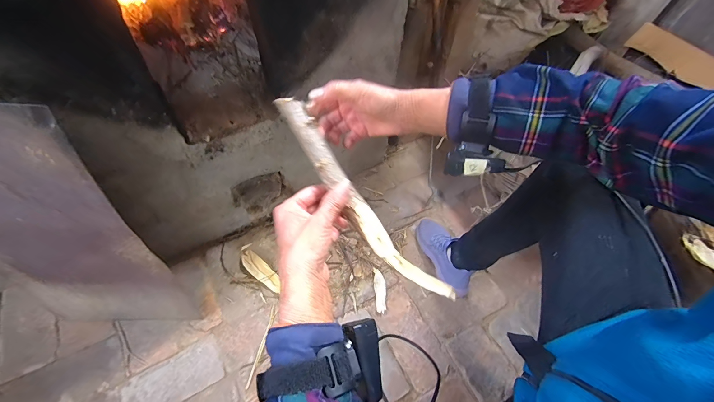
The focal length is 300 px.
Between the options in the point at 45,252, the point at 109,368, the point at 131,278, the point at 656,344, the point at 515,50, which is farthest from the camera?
the point at 515,50

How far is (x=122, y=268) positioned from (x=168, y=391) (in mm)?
301

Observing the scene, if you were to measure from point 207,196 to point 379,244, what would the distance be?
0.590 metres

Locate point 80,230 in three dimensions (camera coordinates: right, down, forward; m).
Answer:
(-0.447, 0.047, 0.486)

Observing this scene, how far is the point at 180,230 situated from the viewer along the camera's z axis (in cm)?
78.7

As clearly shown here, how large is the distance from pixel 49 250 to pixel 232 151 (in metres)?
0.359

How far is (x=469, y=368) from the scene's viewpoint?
0.723m

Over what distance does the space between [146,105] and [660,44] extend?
4.454 feet

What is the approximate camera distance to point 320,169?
0.340 meters

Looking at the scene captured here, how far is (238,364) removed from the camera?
707 mm

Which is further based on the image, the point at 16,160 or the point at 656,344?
the point at 16,160

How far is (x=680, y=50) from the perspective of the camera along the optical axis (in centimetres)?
87.0

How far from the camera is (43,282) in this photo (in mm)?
627

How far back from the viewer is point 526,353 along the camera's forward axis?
36.3 cm

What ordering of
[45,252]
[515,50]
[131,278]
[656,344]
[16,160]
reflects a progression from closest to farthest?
[656,344]
[16,160]
[45,252]
[131,278]
[515,50]

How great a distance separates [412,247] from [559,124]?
2.062 feet

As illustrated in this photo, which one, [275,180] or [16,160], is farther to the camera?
[275,180]

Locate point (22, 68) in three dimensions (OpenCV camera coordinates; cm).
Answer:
(-46.2, -18.3, 41.6)

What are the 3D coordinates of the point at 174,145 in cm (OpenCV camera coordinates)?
(-36.9, -11.3, 60.9)

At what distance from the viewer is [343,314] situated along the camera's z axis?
30.57 inches

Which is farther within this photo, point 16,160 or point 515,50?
point 515,50

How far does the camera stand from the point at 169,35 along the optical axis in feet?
2.307

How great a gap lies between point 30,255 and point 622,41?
1.701 metres
